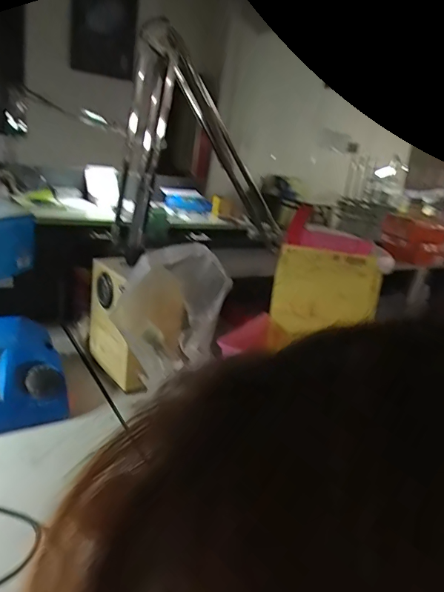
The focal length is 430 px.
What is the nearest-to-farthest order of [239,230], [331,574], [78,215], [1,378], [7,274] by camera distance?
1. [331,574]
2. [1,378]
3. [7,274]
4. [78,215]
5. [239,230]

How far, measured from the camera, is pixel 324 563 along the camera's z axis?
0.248 m

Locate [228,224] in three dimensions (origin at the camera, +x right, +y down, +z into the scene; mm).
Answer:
(35, -367, 2228)

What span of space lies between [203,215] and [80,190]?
25.70 inches

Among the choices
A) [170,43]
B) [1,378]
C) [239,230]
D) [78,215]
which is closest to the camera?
[1,378]

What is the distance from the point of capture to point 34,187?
191.4 centimetres

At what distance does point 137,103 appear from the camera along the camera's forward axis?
65.8 centimetres

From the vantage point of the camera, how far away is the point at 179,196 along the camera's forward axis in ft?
7.717

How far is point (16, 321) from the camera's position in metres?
0.588

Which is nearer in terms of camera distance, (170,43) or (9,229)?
(9,229)

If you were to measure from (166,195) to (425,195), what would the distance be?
1.388m

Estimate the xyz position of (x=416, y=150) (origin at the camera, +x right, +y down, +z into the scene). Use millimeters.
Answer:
(536, -403, 1190)

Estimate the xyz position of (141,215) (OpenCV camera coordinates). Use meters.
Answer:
(-0.130, -0.130, 0.693)

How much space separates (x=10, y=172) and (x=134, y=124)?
1.372 metres

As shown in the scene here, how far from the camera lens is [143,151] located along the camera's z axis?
0.713 meters

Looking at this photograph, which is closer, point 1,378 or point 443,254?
point 1,378

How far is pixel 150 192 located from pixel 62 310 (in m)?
0.338

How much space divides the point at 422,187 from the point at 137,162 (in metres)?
0.899

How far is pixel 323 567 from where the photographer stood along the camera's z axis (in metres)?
0.247

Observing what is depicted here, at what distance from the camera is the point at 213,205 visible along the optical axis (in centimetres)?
240.8

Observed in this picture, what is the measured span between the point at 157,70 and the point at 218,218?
1.602m

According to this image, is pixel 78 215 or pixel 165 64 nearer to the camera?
pixel 165 64

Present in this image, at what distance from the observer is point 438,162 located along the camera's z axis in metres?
1.205
